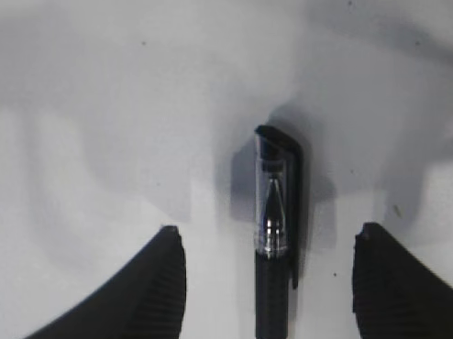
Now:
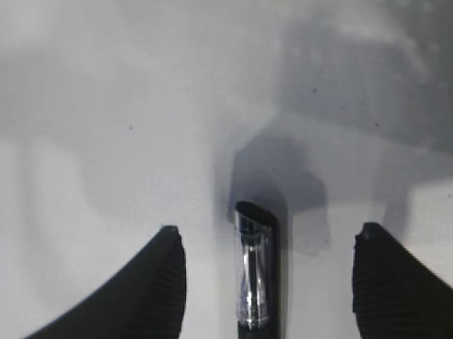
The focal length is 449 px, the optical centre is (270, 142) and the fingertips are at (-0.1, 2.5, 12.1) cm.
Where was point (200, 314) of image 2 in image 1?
[213, 247]
